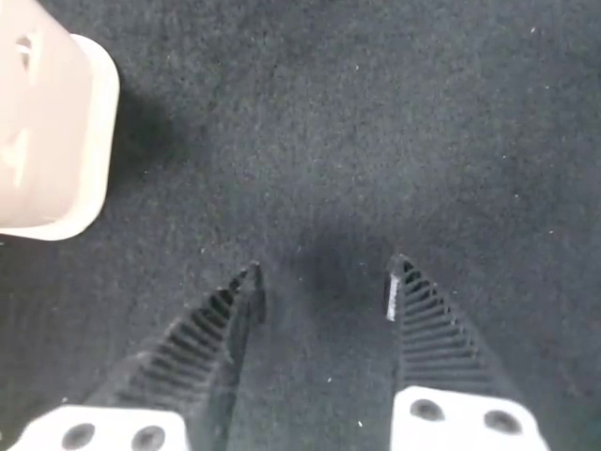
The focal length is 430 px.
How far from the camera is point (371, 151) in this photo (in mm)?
163

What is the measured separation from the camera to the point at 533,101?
16.0 cm

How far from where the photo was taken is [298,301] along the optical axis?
0.164 metres

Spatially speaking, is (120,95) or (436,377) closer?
(436,377)

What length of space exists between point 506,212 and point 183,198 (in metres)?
0.123

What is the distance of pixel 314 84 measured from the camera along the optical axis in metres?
0.163

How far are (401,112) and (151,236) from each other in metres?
0.107

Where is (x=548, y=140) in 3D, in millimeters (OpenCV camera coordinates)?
(95, -30, 161)

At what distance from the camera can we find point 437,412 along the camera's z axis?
0.260 feet

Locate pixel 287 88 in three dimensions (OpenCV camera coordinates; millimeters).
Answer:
(-3, -50, 163)

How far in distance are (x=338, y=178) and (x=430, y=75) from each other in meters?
0.052

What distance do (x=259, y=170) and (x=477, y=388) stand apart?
4.20 inches

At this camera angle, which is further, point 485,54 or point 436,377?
point 485,54

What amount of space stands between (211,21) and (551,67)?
0.129 meters

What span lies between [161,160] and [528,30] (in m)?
0.148

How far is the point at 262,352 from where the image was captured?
164 millimetres

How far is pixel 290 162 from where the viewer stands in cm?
16.3

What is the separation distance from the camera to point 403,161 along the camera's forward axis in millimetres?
163

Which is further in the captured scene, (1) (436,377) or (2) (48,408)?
(2) (48,408)

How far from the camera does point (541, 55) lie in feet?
0.525

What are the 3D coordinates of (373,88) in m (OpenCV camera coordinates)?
(0.030, -0.050, 0.163)
